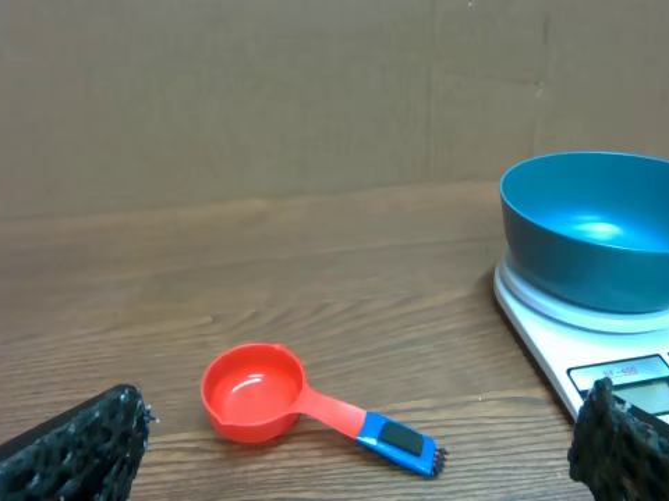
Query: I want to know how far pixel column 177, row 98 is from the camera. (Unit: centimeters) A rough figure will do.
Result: 55 cm
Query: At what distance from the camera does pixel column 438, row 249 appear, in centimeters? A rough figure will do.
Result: 46 cm
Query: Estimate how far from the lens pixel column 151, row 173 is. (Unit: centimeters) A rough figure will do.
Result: 59 cm
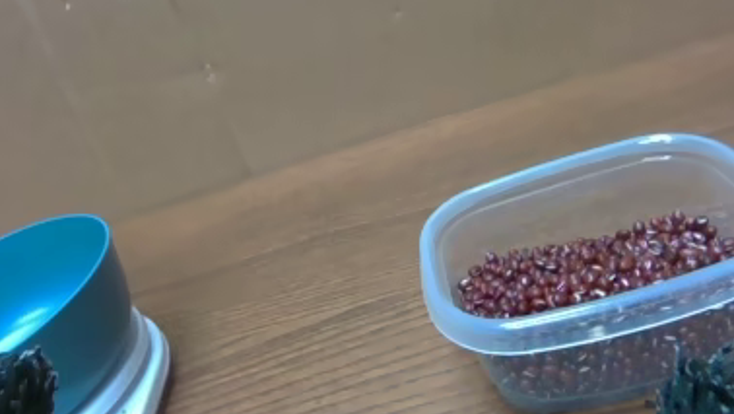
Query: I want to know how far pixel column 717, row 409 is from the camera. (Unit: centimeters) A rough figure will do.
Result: 9 cm
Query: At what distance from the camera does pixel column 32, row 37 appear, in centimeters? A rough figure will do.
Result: 59 cm
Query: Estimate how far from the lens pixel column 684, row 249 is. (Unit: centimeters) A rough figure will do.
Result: 31 cm
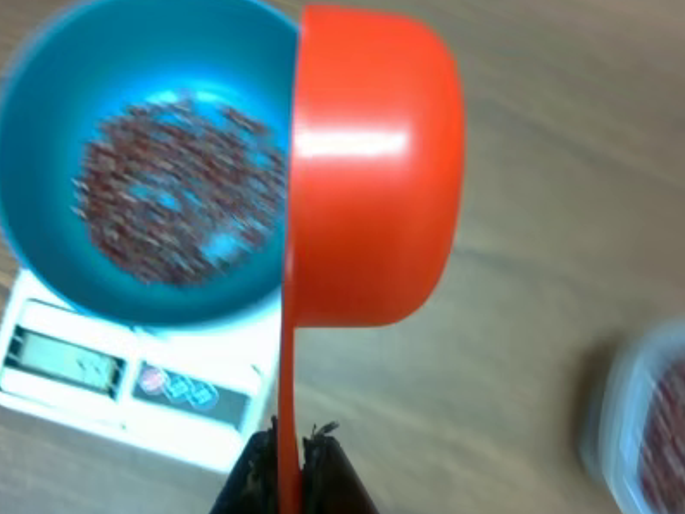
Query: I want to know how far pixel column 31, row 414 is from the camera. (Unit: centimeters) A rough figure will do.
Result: 32 cm
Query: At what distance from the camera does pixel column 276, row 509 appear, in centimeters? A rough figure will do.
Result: 7 cm
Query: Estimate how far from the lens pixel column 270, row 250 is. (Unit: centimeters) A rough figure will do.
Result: 30 cm
